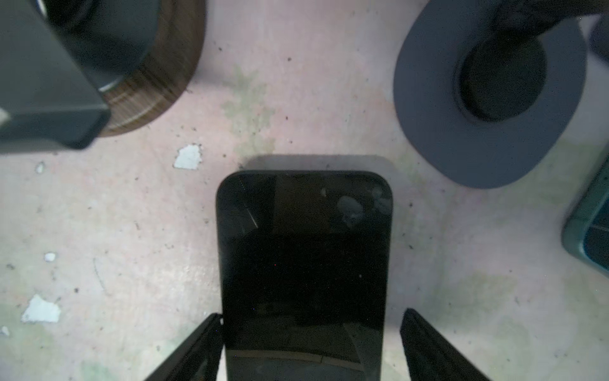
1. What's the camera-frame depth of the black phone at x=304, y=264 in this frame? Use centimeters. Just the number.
8.8
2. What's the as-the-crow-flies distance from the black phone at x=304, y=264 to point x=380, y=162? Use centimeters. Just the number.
5.3
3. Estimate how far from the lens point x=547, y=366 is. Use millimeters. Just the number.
116
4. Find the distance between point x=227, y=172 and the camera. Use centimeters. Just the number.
9.2
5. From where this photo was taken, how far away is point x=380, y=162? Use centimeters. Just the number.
9.5
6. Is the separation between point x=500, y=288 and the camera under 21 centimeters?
Yes.
